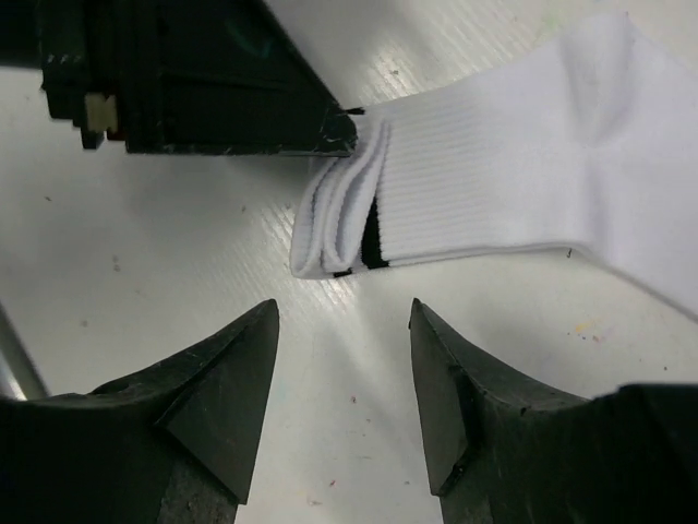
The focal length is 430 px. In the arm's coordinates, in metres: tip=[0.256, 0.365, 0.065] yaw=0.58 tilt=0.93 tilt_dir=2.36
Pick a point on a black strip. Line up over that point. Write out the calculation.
Black strip: pixel (372, 257)
Going straight down, the gripper lands at: (377, 302)
Error right in the image ~ -0.002 m
Error up in the image ~ 0.021 m
Image right, in the arm's axes = (cos(yaw), sin(yaw)) = (cos(0.58), sin(0.58)) = (0.836, 0.548)
Image up, in the arm's axes = (-sin(yaw), cos(yaw)) = (-0.548, 0.836)
Move = error right * image right + error up * image up = -0.002 * (0.836, 0.548) + 0.021 * (-0.548, 0.836) = (-0.013, 0.016) m
Target = tip + move = (0.256, 0.365) + (-0.013, 0.016) = (0.243, 0.381) m
Length of the move = sqrt((-0.013)**2 + 0.016**2) = 0.021 m
Lined up to begin with (within 0.02 m)? 0.021 >= 0.02, so no
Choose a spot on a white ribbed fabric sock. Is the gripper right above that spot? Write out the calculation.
White ribbed fabric sock: pixel (565, 146)
Going straight down, the gripper lands at: (377, 302)
Error right in the image ~ 0.081 m
Error up in the image ~ 0.067 m
Image right, in the arm's axes = (cos(yaw), sin(yaw)) = (cos(0.58), sin(0.58)) = (0.836, 0.548)
Image up, in the arm's axes = (-sin(yaw), cos(yaw)) = (-0.548, 0.836)
Move = error right * image right + error up * image up = 0.081 * (0.836, 0.548) + 0.067 * (-0.548, 0.836) = (0.031, 0.100) m
Target = tip + move = (0.256, 0.365) + (0.031, 0.100) = (0.287, 0.465) m
Length of the move = sqrt(0.031**2 + 0.100**2) = 0.105 m
Lined up (within 0.02 m)? 0.105 >= 0.02, so no
